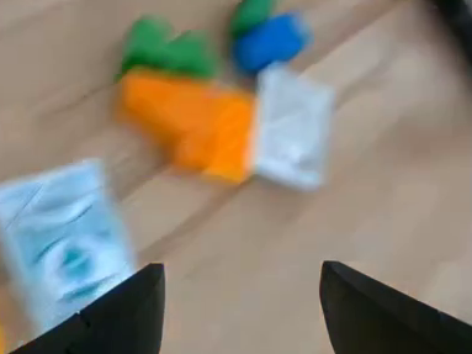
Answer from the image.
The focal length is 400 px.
Prompt: Fingertips: closer than 30 cm to the card pack at x=59, y=252?
Response: Yep

